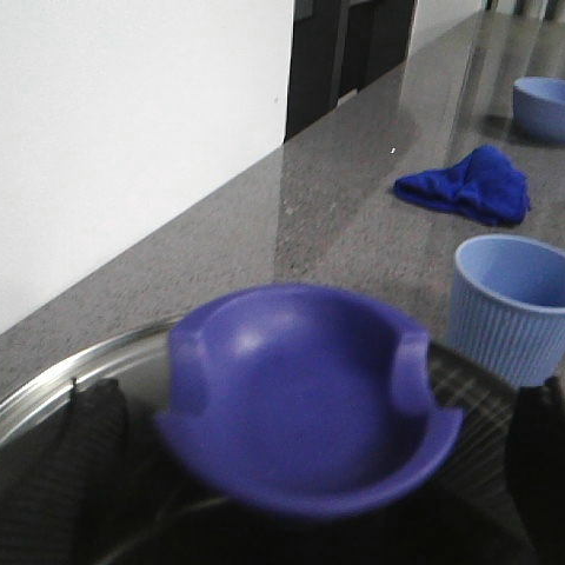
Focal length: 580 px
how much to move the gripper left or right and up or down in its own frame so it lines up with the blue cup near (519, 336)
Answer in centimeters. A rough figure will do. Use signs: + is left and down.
(-11, 8)
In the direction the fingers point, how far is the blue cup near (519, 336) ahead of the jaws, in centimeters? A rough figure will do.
19
